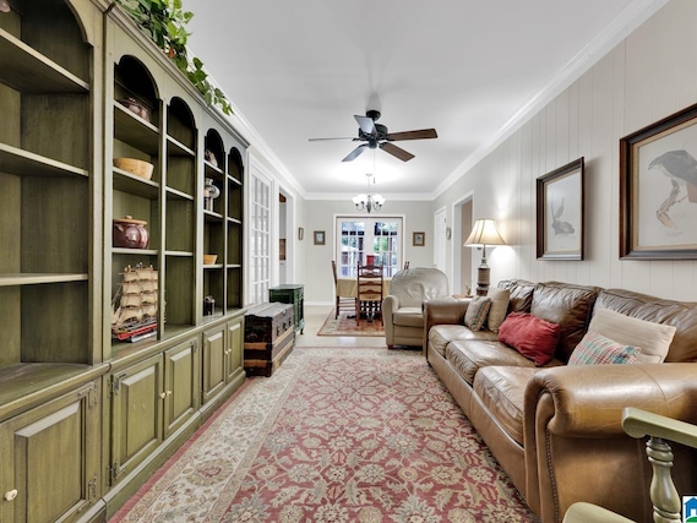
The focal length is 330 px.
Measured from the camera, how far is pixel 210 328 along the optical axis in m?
2.37

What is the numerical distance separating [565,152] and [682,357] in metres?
1.88

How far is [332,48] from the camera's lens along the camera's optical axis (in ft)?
7.88

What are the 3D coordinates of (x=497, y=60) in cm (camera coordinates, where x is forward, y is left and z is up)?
(250, -115, 154)

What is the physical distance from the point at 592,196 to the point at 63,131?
3128mm

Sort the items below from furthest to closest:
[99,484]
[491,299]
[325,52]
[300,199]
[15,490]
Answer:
1. [300,199]
2. [491,299]
3. [325,52]
4. [99,484]
5. [15,490]

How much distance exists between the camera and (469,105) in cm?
328

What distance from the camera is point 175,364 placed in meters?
1.95

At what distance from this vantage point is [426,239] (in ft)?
25.3

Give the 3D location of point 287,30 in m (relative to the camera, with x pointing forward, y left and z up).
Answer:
(2.22, 0.40, 1.54)

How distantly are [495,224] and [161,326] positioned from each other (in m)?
3.42

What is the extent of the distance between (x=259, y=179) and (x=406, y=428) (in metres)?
3.60

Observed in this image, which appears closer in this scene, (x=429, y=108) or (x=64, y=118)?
(x=64, y=118)

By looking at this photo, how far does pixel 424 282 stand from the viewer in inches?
180

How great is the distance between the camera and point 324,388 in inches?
111

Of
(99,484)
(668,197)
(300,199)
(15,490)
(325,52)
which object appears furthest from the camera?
(300,199)

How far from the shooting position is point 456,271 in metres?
6.06

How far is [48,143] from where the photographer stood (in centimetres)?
142

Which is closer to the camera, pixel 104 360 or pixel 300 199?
pixel 104 360

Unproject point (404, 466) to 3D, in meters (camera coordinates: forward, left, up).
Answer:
(1.77, -0.31, -1.10)

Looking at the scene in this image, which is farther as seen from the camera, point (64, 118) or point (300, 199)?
point (300, 199)

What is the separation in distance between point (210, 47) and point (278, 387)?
2682mm

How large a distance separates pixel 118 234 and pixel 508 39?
2.70m
